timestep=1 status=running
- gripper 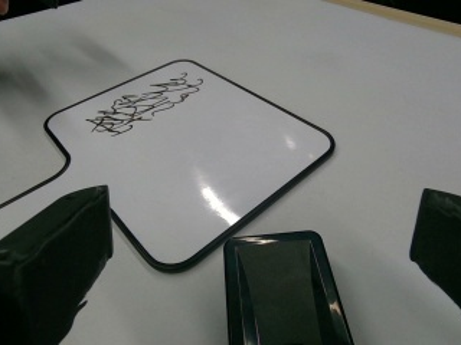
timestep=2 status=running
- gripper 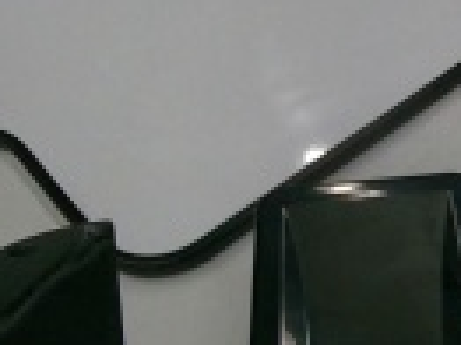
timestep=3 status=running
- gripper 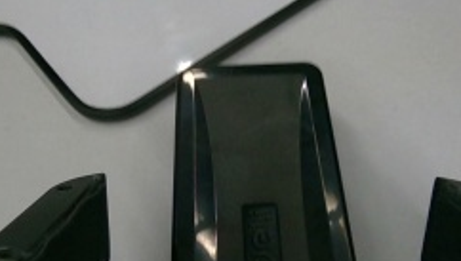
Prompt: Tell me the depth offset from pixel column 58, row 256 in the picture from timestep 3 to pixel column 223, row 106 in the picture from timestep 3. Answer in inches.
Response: Pixel column 223, row 106 in the picture from timestep 3 sits 2.4 inches further back.

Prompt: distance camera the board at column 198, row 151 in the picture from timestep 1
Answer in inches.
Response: Close to 9.3 inches.

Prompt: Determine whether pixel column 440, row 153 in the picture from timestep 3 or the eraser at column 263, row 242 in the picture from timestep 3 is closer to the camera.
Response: The eraser at column 263, row 242 in the picture from timestep 3 is closer to the camera.

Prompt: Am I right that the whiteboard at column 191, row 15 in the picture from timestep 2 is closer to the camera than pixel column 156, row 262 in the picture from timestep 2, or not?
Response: No.

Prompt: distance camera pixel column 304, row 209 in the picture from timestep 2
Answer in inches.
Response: About 6.5 inches from the camera.

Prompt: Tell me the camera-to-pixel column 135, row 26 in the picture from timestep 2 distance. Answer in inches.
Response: Looks like 10.0 inches.

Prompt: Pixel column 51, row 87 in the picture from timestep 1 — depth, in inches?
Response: 12.7 inches from the camera.

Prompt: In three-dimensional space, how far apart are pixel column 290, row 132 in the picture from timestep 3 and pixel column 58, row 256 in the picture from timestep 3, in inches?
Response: I get 3.0 inches.

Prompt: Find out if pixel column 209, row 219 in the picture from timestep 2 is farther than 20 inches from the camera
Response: No.

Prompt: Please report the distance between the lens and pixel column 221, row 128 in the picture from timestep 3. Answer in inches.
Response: Estimated at 5.0 inches.

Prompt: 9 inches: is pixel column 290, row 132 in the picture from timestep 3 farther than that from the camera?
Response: No.

